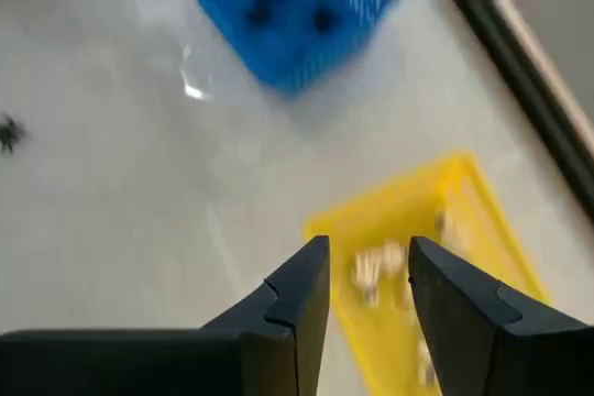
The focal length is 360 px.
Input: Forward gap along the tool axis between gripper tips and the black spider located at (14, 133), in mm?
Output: 192 mm.
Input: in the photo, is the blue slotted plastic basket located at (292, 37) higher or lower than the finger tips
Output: Higher.
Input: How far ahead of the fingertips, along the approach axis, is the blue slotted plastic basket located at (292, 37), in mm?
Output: 225 mm.
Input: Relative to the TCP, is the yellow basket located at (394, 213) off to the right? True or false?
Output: True.
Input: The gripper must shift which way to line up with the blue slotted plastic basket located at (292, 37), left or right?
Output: Left.
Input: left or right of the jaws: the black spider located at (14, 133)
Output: Left.
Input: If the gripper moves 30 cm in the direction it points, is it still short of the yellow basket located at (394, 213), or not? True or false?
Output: False.
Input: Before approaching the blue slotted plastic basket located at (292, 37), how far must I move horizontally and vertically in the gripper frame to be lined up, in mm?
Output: 55 mm left / 76 mm up.
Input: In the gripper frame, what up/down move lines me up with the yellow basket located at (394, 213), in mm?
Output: 47 mm down.
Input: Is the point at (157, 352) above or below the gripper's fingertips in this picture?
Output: Below.
